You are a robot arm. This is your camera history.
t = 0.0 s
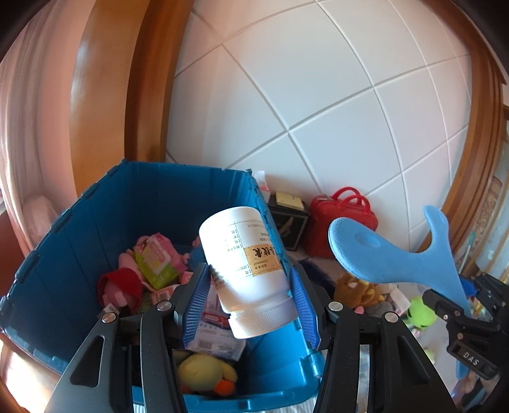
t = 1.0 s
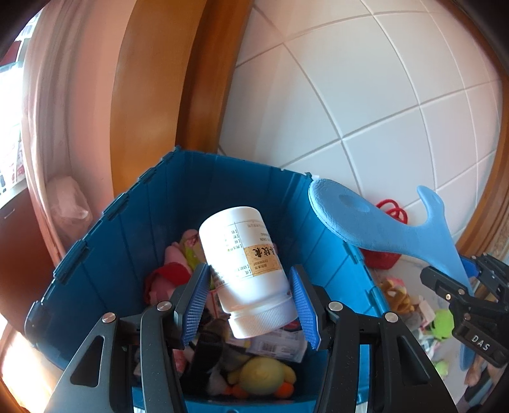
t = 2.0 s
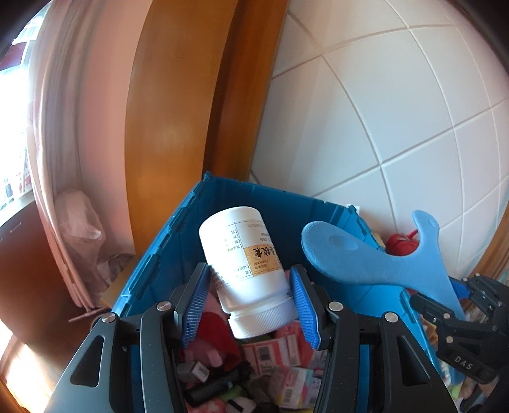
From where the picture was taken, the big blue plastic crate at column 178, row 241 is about 275 millimetres away.
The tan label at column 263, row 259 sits 110 millimetres from the camera.
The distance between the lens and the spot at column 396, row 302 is 237 millimetres.
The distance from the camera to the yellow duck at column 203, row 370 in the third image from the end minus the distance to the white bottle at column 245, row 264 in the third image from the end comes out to 127 millimetres.
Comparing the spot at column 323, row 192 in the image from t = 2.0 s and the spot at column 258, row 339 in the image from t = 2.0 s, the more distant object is the spot at column 323, row 192 in the image from t = 2.0 s.
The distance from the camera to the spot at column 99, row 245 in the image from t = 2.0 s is 769 millimetres.
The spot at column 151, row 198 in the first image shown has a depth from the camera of 570 millimetres.
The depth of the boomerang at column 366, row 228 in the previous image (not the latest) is 109 millimetres.
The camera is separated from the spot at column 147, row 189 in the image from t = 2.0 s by 587 millimetres.
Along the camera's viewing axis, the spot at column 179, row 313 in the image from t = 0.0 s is 70 millimetres out.
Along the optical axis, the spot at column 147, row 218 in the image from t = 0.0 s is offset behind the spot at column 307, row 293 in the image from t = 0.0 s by 513 millimetres.
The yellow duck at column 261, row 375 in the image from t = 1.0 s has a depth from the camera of 224 millimetres.
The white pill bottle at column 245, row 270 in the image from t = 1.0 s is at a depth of 105 millimetres.
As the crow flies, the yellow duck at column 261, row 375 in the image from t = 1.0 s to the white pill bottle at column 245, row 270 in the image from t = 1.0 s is 241 millimetres.
